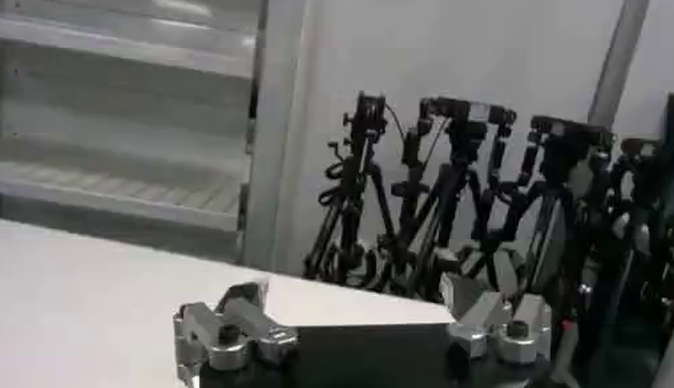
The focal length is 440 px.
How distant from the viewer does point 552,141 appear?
1137mm

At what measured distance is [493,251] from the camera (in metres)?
1.271

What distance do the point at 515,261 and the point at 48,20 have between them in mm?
1611

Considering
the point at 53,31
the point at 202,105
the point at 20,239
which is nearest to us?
the point at 20,239

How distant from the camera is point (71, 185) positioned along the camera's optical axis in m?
1.129

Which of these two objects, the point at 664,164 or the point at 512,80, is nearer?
the point at 664,164

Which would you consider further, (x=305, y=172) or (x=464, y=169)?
(x=305, y=172)

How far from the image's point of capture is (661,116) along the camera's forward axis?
1.520 m

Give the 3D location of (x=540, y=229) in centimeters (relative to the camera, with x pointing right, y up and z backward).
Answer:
(53.8, -9.3, -114.8)

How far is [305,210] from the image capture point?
5.191 ft

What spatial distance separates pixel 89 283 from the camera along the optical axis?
1.927ft

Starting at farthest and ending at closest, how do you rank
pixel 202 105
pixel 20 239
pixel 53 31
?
pixel 202 105
pixel 53 31
pixel 20 239

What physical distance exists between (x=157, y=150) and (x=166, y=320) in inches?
40.24

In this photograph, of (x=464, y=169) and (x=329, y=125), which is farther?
(x=329, y=125)

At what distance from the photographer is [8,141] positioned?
139.3 centimetres

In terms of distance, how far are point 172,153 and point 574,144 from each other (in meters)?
1.185

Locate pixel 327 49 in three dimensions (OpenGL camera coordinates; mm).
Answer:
(-31, 486, -1487)

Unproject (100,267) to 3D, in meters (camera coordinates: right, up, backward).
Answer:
(-0.336, -0.105, -0.629)

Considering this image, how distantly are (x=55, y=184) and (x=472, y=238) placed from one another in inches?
45.01

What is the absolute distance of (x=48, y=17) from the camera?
1360 mm

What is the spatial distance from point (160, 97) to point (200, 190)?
37.9cm

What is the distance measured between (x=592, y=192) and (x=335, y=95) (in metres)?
0.853

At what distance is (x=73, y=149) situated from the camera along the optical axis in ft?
4.646
